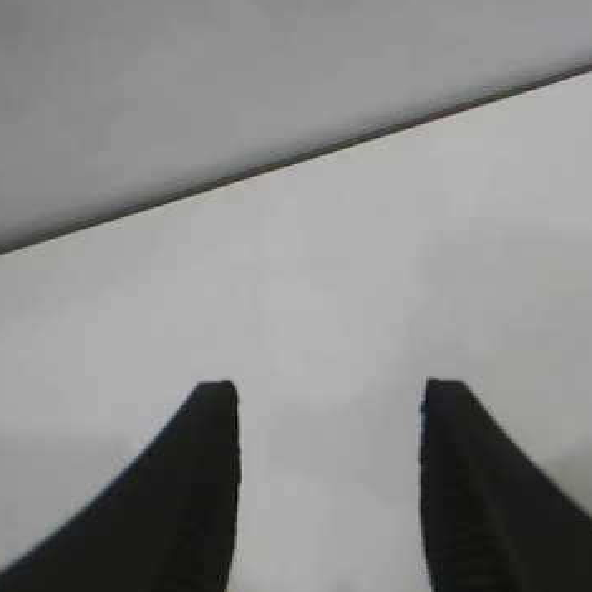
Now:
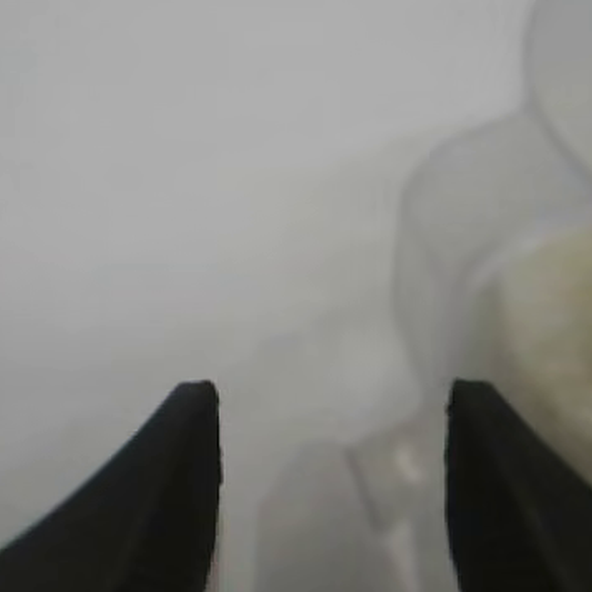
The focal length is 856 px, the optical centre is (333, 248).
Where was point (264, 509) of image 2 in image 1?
out of view
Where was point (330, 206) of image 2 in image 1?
out of view
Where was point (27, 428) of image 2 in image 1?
out of view
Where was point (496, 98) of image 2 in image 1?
out of view
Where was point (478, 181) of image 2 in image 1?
out of view
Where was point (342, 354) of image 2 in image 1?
out of view
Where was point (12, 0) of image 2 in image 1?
out of view
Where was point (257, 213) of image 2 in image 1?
out of view
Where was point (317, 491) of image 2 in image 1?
out of view
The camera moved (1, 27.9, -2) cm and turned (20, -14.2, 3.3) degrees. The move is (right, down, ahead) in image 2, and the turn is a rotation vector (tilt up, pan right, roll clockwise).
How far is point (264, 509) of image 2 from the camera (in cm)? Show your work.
Match in image 1: out of view, so can't triangulate
Depth by eye ~ 15.3 cm
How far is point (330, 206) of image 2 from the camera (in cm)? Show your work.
Match in image 1: out of view, so can't triangulate
Depth by eye ~ 20.4 cm
